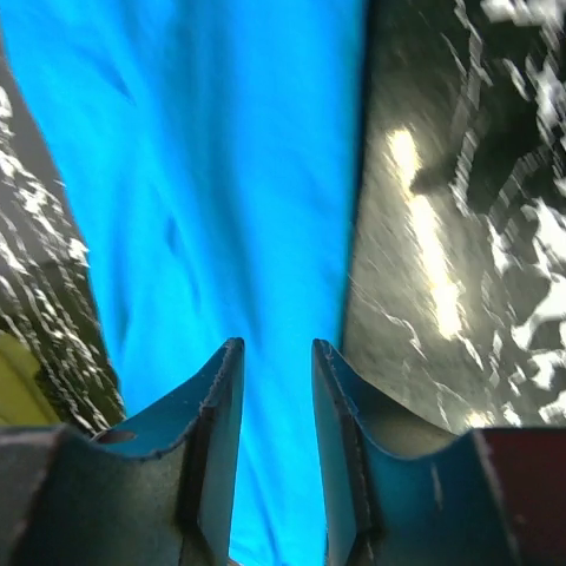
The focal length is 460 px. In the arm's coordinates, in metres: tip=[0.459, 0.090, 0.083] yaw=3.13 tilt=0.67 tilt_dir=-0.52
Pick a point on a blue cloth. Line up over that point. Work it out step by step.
Blue cloth: at (197, 120)
Going straight down, the gripper lands at: (372, 257)
Offset right in the picture ≈ -0.078 m
Offset up in the picture ≈ 0.052 m
Picture right, in the arm's axes = (cos(yaw), sin(yaw)) = (cos(3.13), sin(3.13)) = (-1.000, 0.012)
Picture up, in the arm's axes = (-sin(yaw), cos(yaw)) = (-0.012, -1.000)
Move = offset right × picture right + offset up × picture up = -0.078 × (-1.000, 0.012) + 0.052 × (-0.012, -1.000) = (0.077, -0.053) m
Target = tip + move = (0.459, 0.090) + (0.077, -0.053) = (0.536, 0.037) m
Length of the move = √(0.077² + (-0.053)²) = 0.093 m
Already lined up (within 0.02 m)? 0.093 ≥ 0.02, so no
